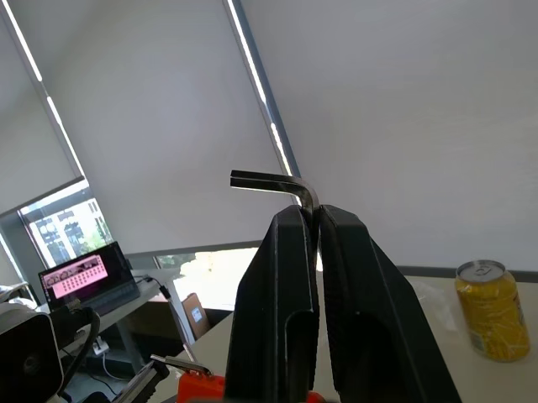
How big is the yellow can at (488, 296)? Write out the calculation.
Physical size: about 11.0 cm
Opposite edges: (479, 260), (504, 360)
Apparent size = sqrt((504 - 479)^2 + (360 - 260)^2) = 103 px
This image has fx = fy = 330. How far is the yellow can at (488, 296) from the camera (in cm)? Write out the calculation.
Distance = focal length * physical size / apparent size = 330 * 11.0 / 103 = 35.2 cm
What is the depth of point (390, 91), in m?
0.600
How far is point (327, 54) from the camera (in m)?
0.652
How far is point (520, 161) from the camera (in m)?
0.520
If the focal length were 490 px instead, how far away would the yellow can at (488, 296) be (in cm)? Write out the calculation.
Distance = focal length * physical size / apparent size = 490 * 11.0 / 103 = 52.3 cm
